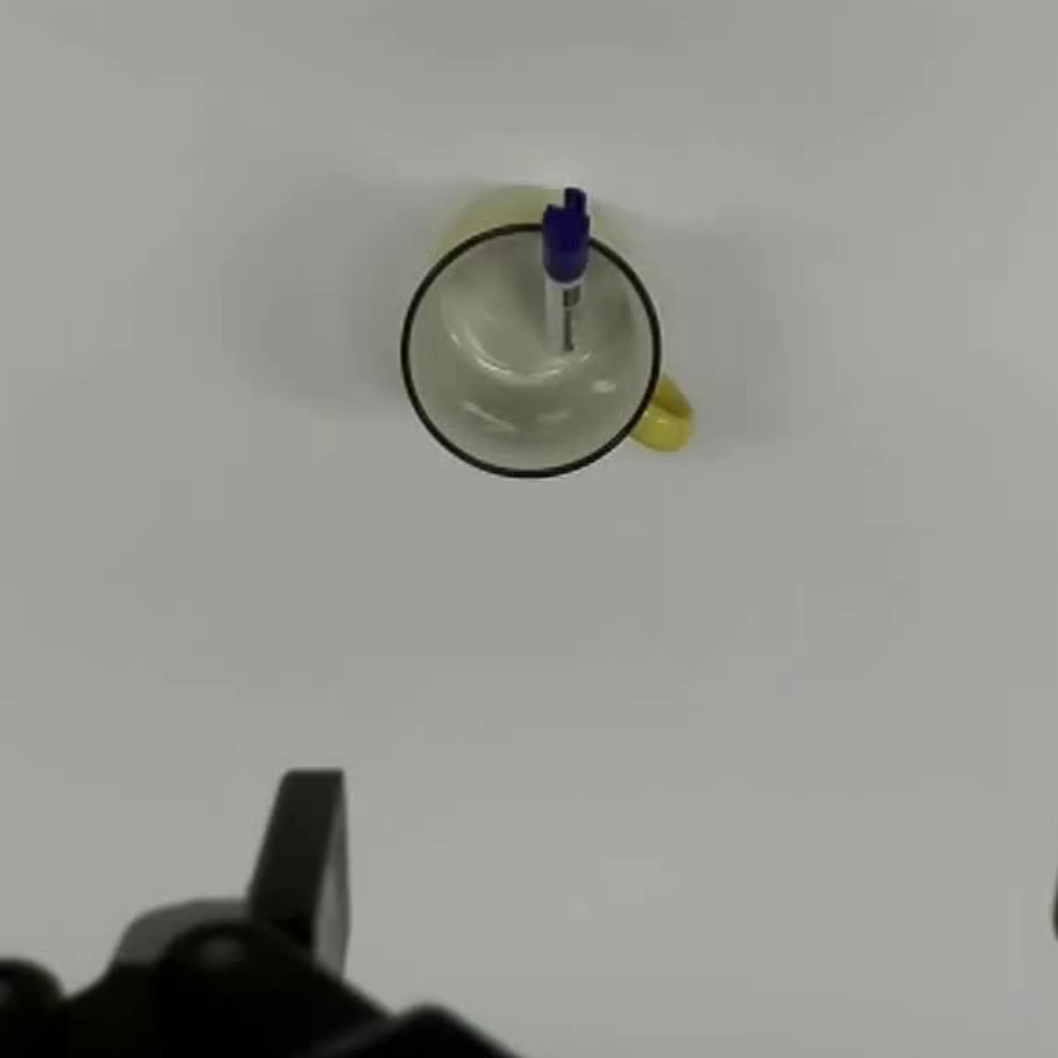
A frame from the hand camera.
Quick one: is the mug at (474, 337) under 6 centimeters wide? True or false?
false
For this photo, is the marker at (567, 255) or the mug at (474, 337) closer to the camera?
the marker
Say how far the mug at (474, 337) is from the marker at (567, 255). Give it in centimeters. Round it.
11 centimeters
